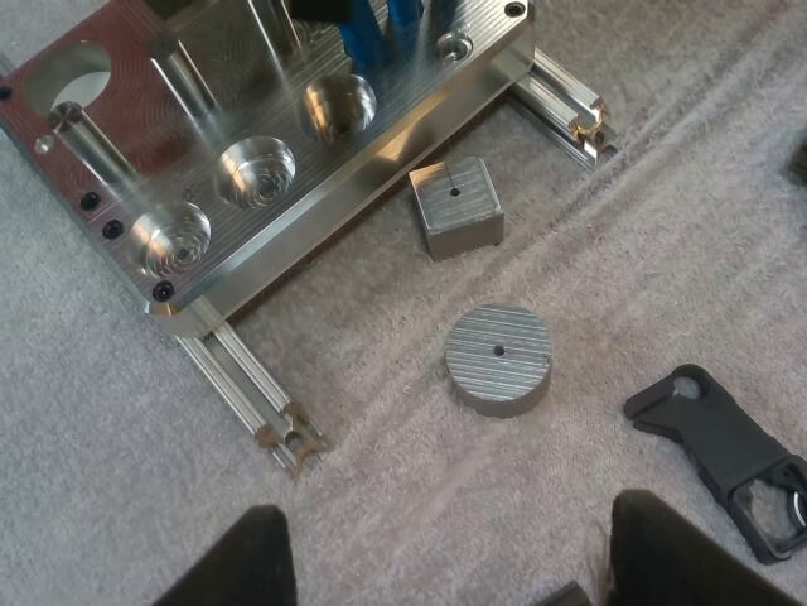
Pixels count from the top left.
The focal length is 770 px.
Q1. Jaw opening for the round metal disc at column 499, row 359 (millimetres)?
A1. 49 millimetres, roughly.

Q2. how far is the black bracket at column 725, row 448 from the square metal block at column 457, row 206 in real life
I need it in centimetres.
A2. roughly 16.9 centimetres

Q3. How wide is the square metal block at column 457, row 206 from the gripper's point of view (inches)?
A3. About 1.6 inches.

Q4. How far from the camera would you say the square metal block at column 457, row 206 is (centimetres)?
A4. The square metal block at column 457, row 206 sits about 38.8 centimetres away.

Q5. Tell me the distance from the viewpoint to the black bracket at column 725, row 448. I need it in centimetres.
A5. 34.1 centimetres.

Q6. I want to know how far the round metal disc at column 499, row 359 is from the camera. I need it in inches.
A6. About 14.0 inches from the camera.

